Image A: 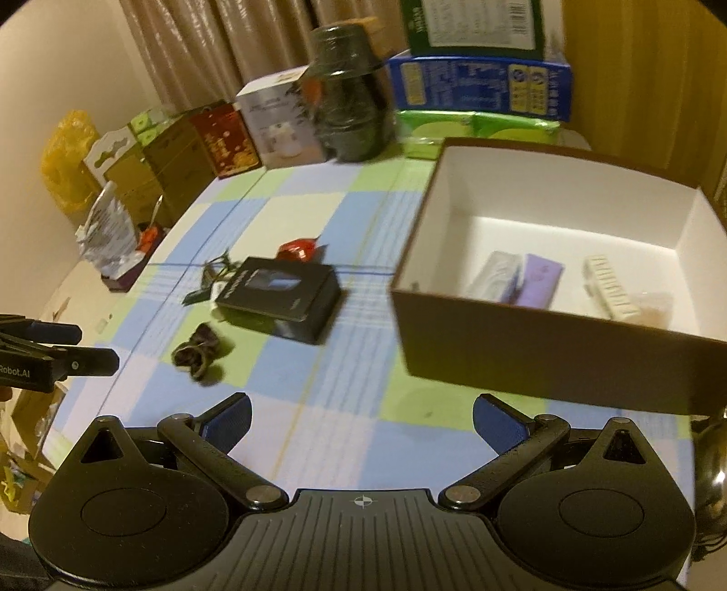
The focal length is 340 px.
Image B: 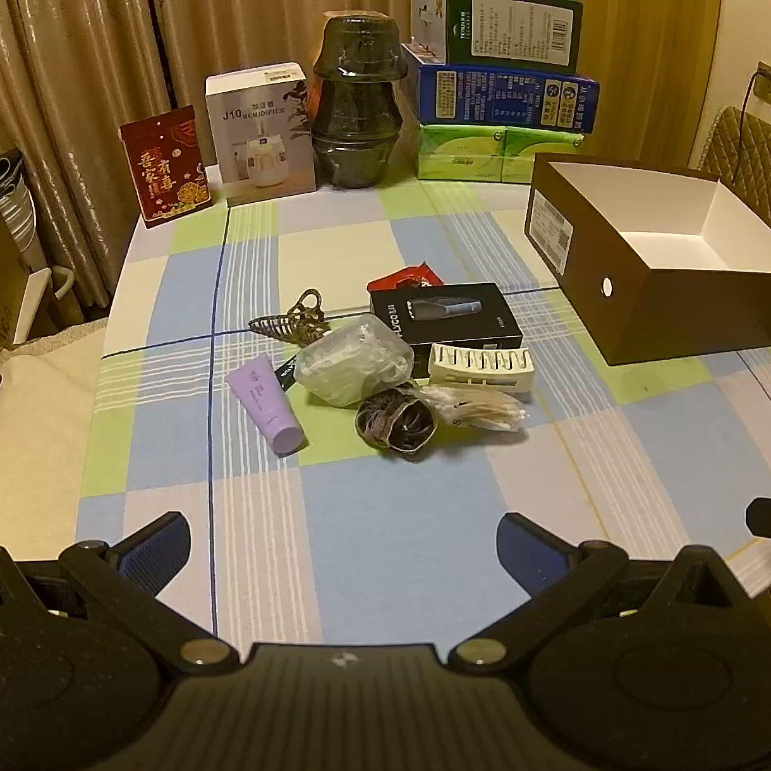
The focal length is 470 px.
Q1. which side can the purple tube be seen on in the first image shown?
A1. Right.

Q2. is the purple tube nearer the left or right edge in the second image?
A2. Left.

